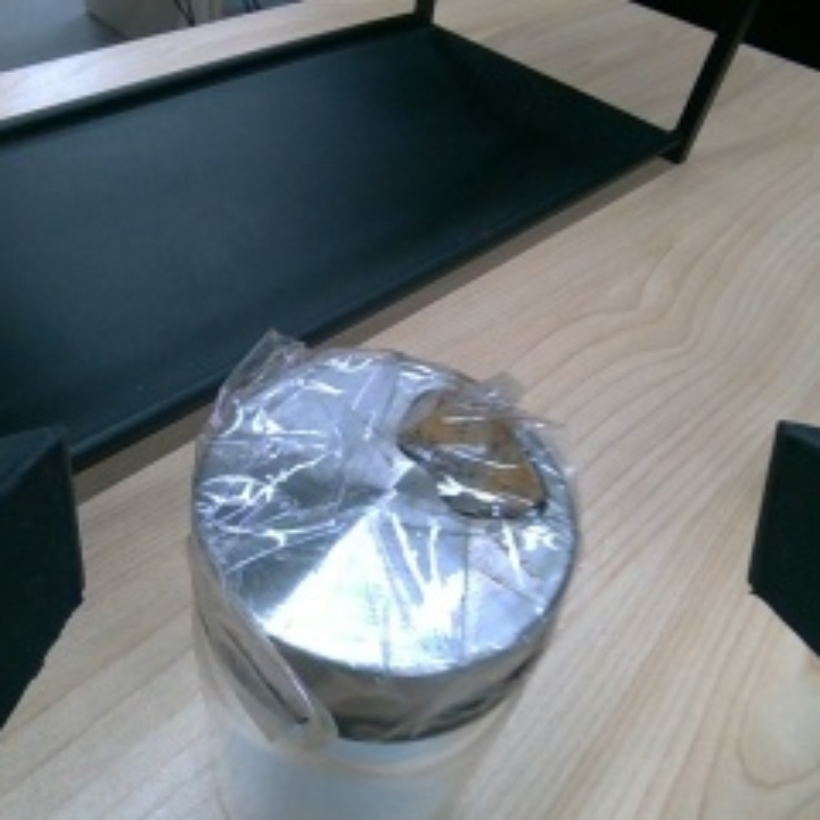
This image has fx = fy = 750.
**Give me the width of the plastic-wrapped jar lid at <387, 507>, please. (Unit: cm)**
5.4 centimeters wide.

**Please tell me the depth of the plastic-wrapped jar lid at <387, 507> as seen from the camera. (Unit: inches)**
The plastic-wrapped jar lid at <387, 507> sits about 4.2 inches away.

